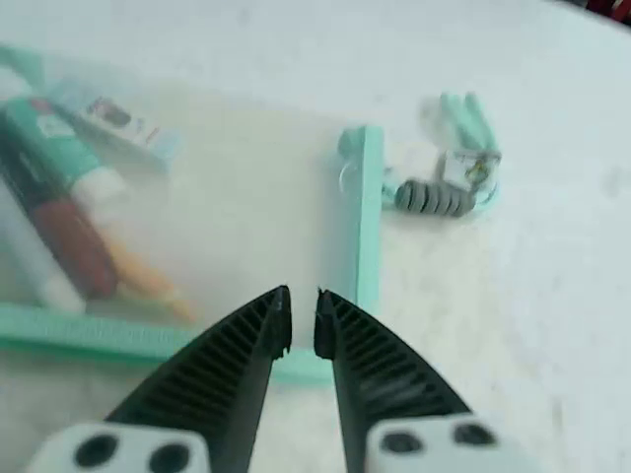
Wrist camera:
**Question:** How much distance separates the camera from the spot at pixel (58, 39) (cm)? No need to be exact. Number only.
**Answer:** 23

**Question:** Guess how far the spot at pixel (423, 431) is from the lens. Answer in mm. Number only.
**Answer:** 76

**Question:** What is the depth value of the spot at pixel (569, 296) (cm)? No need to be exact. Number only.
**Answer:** 26

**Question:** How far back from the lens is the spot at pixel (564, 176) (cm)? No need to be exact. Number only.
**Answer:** 29

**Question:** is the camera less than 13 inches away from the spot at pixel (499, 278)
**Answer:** Yes.

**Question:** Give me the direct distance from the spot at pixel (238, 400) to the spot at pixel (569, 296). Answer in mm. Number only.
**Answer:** 229

